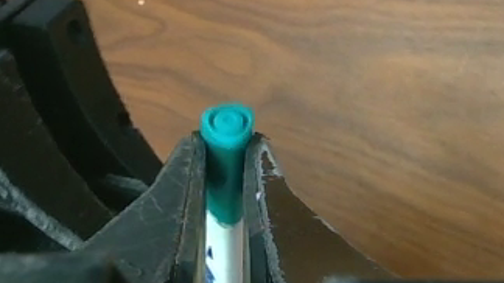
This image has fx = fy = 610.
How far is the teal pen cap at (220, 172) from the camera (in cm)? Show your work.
True span ≈ 2.7 cm
Opposite edges: (214, 216), (230, 102)
Span in the image = √((230 - 214)² + (216 - 102)²) = 115 px
Distance from the camera = focal length × true span / span in the image = 610 × 2.7 / 115 = 14.3 cm
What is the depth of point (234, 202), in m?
0.139
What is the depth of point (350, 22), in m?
0.311
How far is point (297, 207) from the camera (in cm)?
9.9
